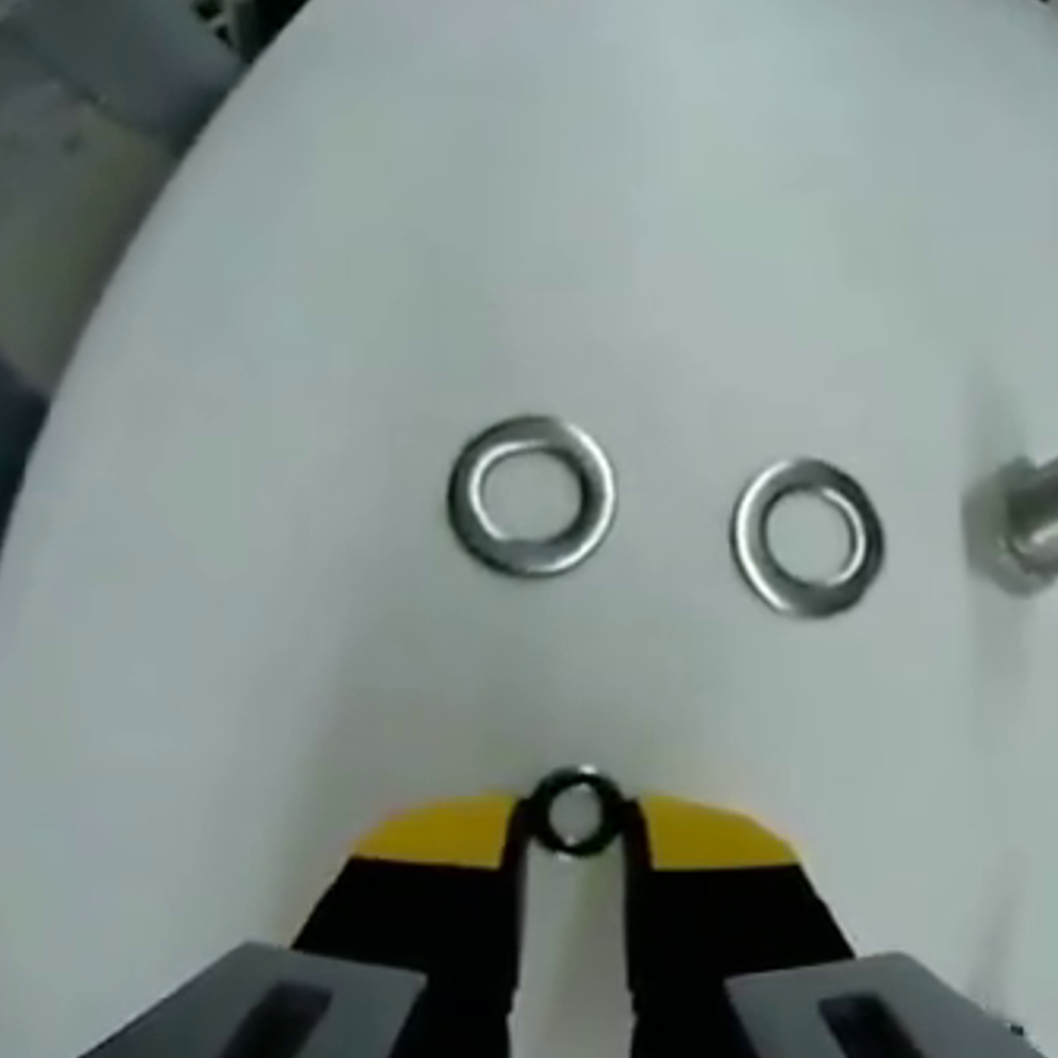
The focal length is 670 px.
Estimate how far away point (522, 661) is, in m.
0.130
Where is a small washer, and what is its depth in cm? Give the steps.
Position in the image: (519, 437)
Opposite edges: (450, 497), (614, 497)
Size in the image = 614 - 450 = 164 px
Physical size ~ 3.5 cm
Depth = focal length * physical size / size in the image = 670 * 3.5 / 164 = 14.3 cm
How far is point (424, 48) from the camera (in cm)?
19.8
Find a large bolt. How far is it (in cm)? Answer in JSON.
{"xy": [1053, 491], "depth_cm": 11.1}
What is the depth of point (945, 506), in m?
0.140
